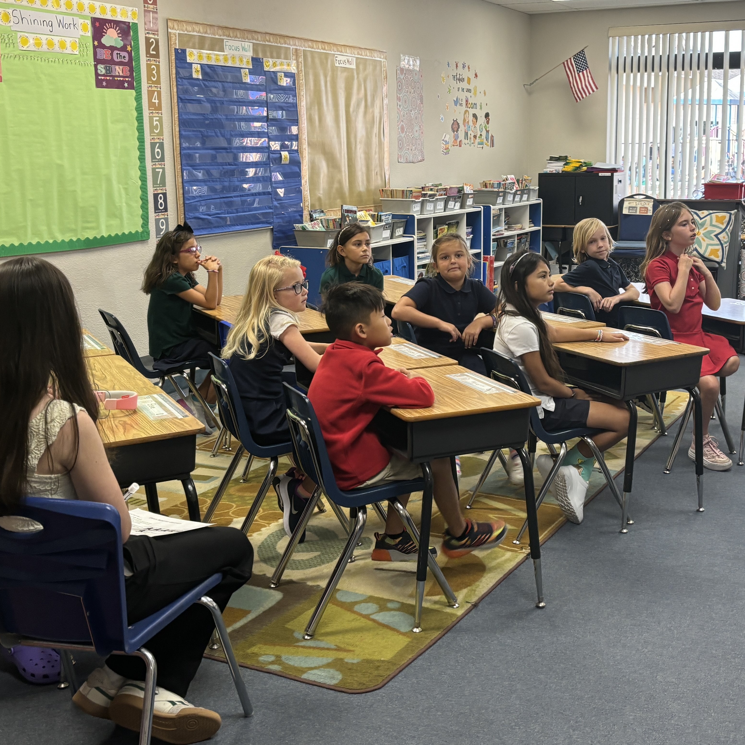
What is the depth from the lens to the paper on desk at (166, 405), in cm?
295.9
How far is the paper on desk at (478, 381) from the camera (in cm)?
321.1
